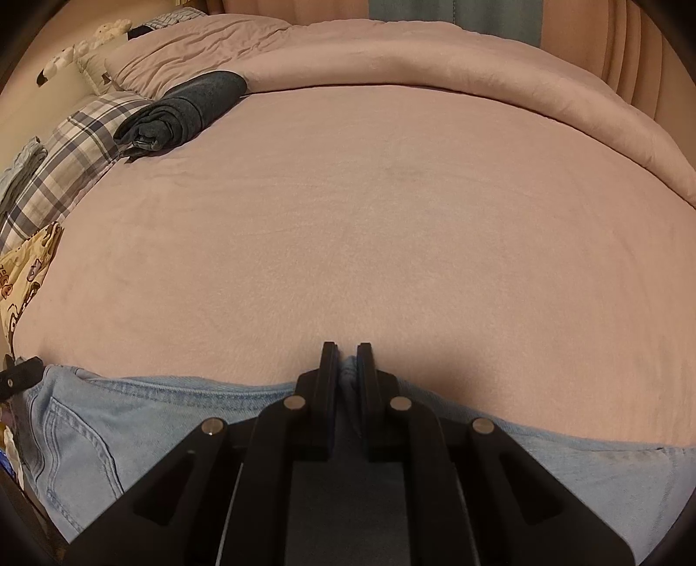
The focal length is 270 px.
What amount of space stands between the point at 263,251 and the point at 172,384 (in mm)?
101

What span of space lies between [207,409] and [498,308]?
0.159 m

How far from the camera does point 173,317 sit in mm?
145

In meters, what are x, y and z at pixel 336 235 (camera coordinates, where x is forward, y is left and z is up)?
(0.168, 0.008, 0.031)

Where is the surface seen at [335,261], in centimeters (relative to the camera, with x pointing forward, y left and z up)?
(15.5, 0.8, 1.3)

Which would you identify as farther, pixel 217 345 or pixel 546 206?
pixel 546 206

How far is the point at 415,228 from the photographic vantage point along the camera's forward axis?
16.5 cm

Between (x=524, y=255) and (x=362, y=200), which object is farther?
(x=362, y=200)

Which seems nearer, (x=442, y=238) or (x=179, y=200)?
(x=442, y=238)

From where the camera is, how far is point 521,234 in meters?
0.154

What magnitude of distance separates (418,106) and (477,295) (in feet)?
0.965

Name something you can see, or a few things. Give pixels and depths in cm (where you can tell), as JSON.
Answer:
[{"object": "rolled pink duvet", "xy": [435, 57]}, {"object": "pants", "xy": [183, 405], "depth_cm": 10.7}]

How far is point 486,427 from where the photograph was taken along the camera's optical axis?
0.210ft

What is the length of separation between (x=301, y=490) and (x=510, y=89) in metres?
0.527

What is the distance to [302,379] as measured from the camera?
0.319 feet

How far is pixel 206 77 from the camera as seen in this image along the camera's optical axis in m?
0.341

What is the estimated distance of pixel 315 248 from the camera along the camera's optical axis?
16.3 centimetres

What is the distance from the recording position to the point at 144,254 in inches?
7.27
